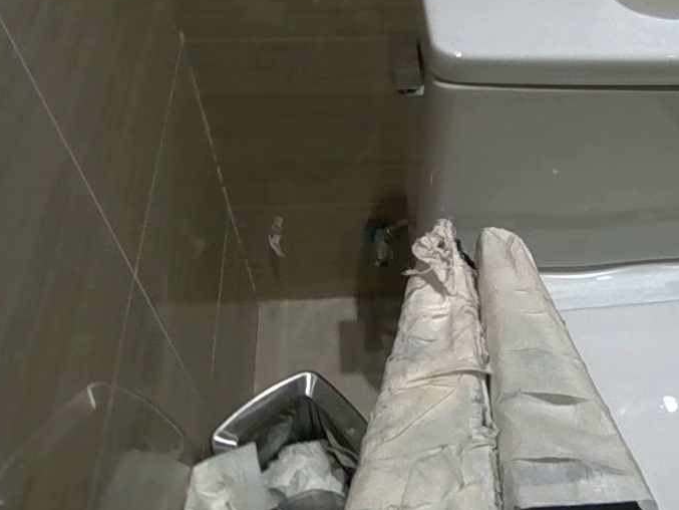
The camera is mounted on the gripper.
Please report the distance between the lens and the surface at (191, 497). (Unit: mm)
733
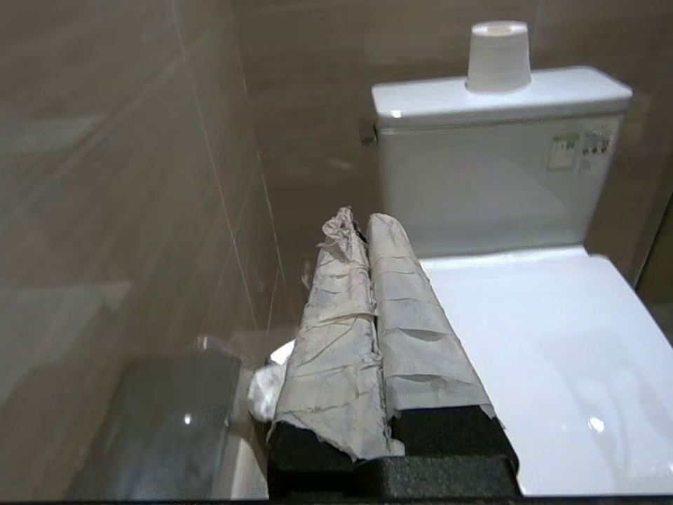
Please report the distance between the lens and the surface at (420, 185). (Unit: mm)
836
